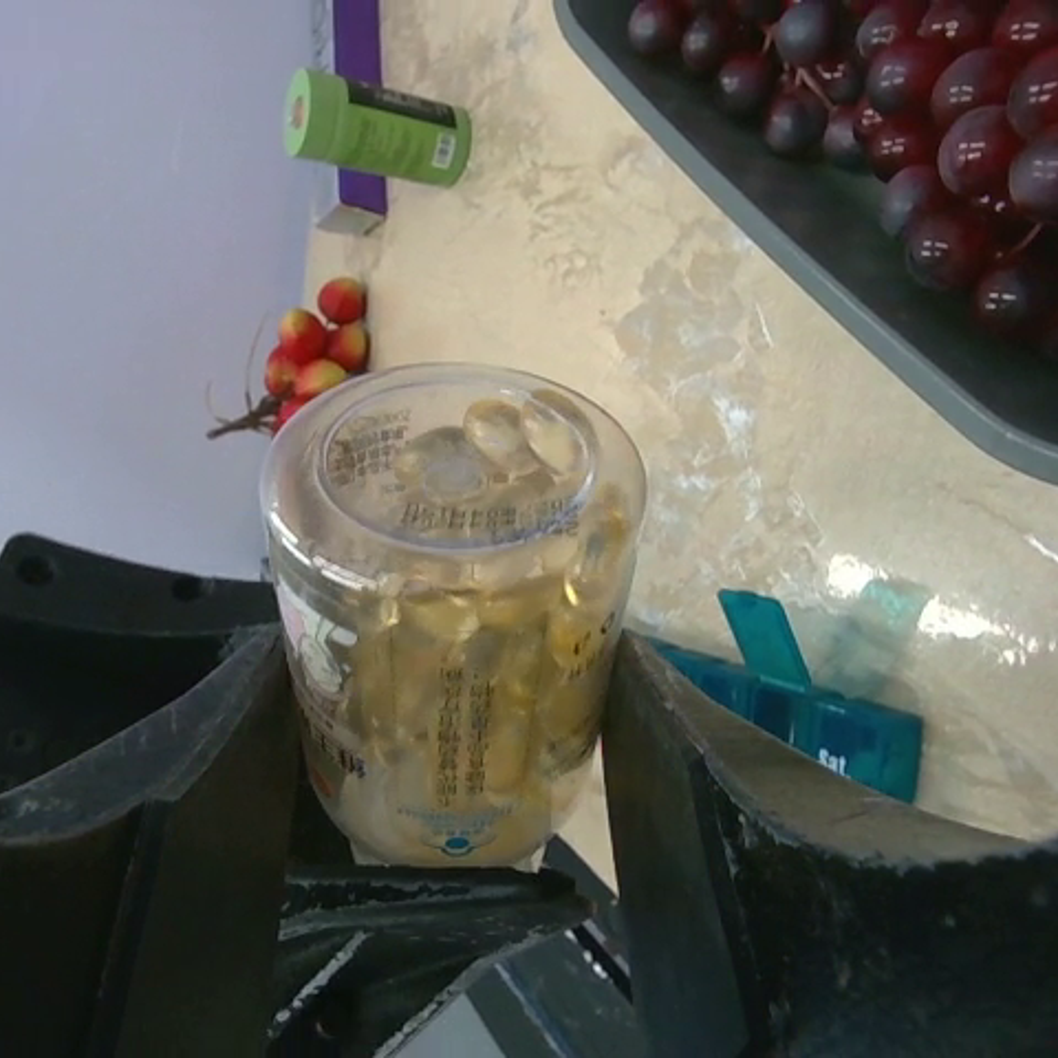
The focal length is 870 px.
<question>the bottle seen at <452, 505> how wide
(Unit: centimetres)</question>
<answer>approximately 4.4 cm</answer>
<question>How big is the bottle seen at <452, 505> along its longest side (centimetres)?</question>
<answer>approximately 7.4 cm</answer>
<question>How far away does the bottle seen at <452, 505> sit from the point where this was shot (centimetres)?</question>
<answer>approximately 10.5 cm</answer>
